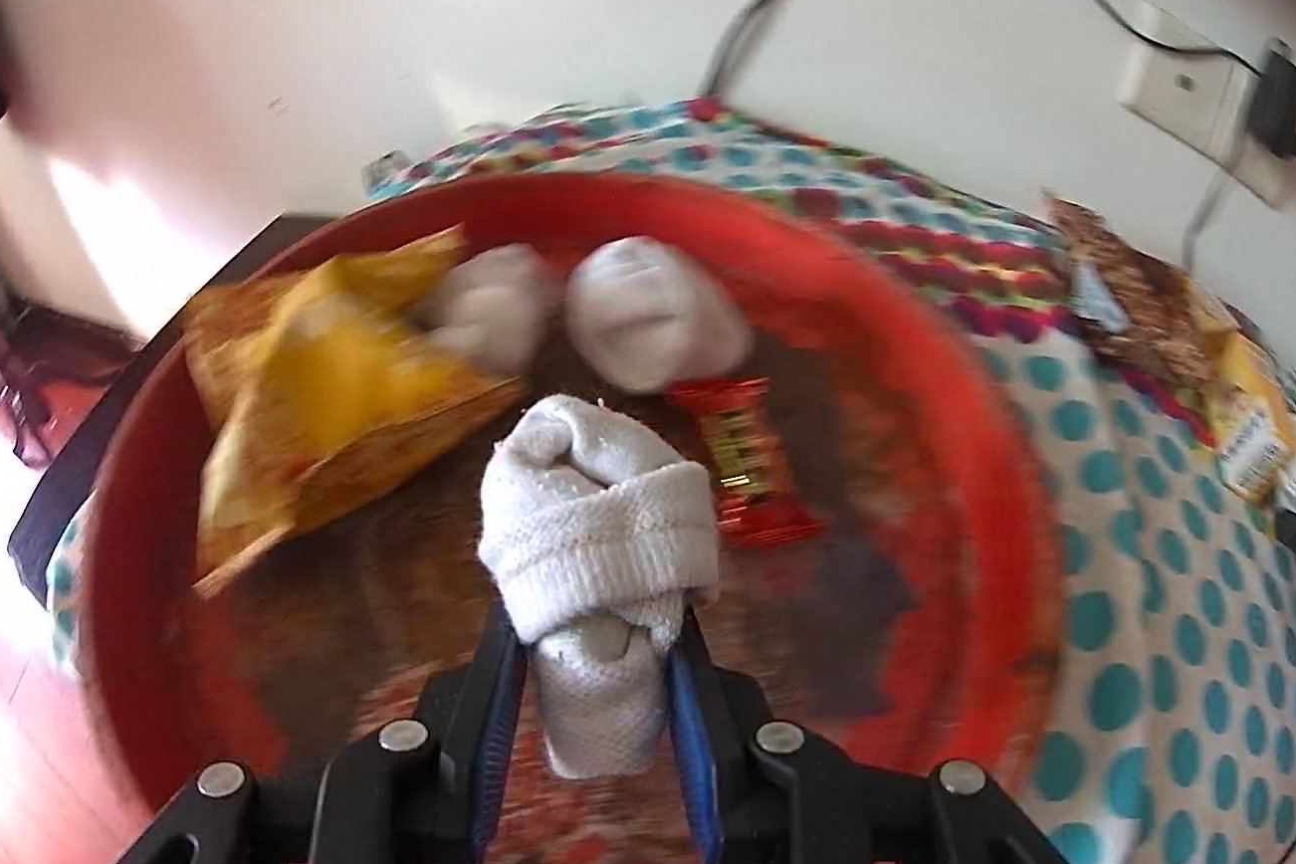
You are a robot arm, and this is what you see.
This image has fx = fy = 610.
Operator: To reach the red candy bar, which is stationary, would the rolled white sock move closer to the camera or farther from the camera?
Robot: farther
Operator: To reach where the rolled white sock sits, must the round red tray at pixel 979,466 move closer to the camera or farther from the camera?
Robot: closer
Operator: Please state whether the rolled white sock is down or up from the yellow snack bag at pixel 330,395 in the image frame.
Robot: down
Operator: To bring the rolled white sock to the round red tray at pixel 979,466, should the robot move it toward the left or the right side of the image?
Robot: right
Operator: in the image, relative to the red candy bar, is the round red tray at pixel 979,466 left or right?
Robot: right
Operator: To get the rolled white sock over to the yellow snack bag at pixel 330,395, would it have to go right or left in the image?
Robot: left
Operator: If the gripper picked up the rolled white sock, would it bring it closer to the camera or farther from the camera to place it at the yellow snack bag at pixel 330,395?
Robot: farther
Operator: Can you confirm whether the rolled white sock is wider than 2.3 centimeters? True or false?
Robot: true
